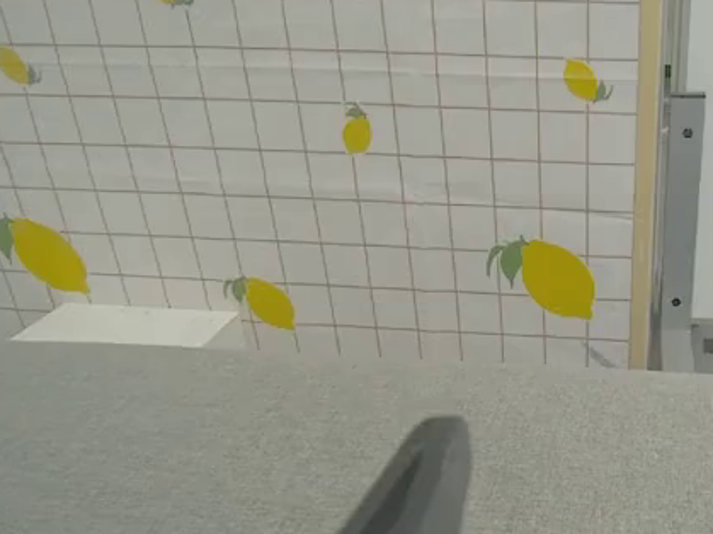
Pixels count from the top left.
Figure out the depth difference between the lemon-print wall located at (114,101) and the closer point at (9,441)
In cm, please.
60.1 centimeters.
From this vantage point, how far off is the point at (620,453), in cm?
32.8 centimeters.
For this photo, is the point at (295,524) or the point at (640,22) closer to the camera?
The point at (295,524).
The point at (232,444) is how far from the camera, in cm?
37.8 centimeters.
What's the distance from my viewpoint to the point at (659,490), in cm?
29.9 centimeters.
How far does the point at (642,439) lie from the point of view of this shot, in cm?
33.6 centimeters.
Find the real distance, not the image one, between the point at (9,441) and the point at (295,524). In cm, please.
14.9 centimeters.
